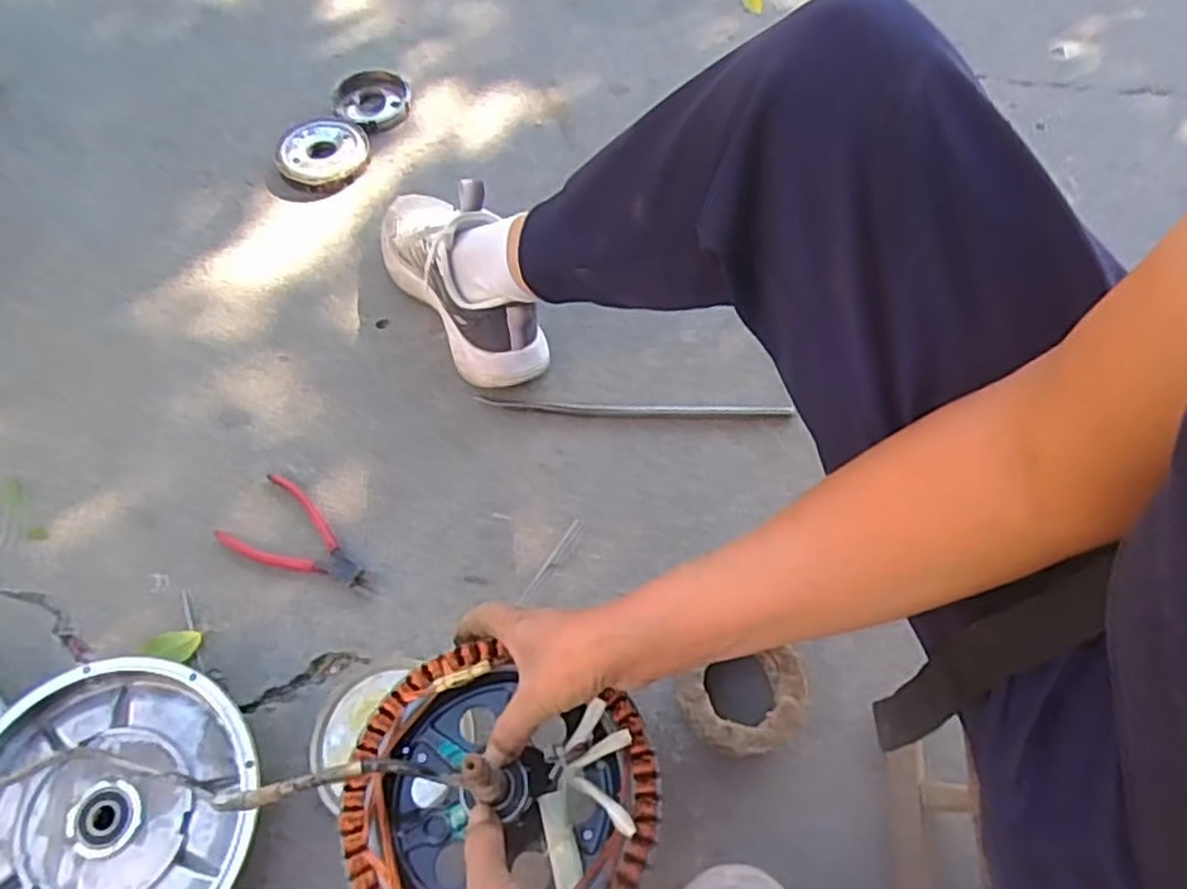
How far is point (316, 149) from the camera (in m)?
0.882
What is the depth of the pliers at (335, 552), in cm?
67.2
